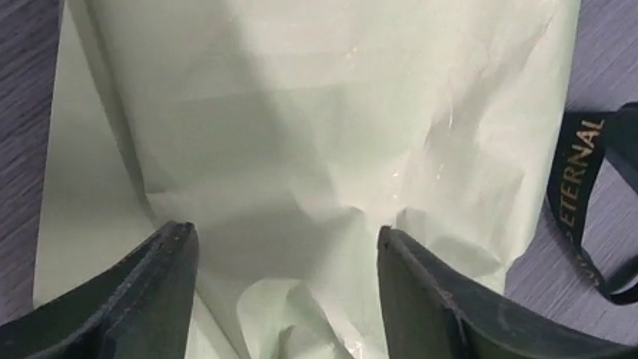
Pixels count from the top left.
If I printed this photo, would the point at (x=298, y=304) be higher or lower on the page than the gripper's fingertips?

lower

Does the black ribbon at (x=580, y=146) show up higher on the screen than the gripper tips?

yes

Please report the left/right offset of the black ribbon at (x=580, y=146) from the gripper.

right: 0.141 m

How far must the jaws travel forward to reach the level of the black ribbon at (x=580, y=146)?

~0.097 m

